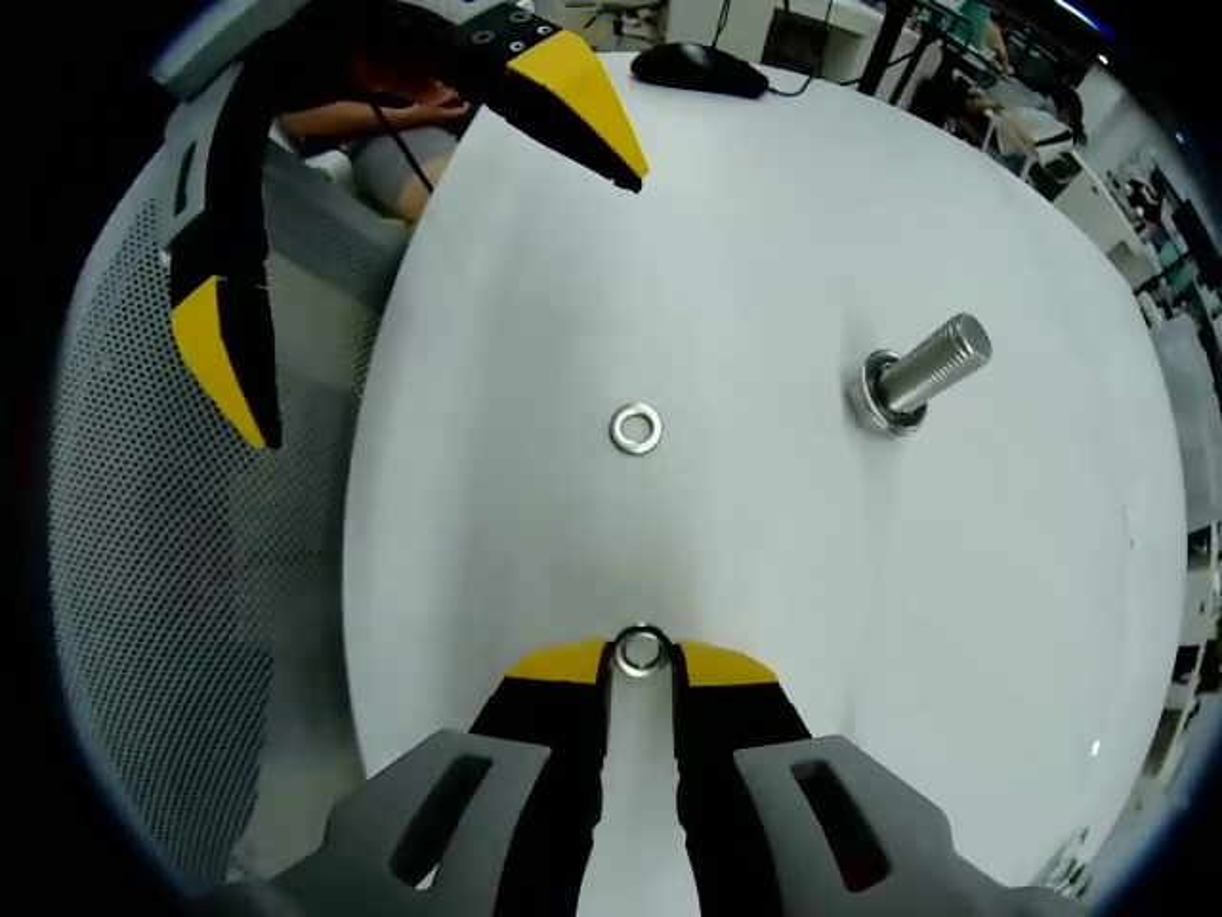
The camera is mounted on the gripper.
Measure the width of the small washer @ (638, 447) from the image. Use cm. Approx. 1.9 cm.
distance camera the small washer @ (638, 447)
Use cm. Approx. 14.6 cm.
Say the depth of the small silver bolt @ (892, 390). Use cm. Approx. 12.8 cm.
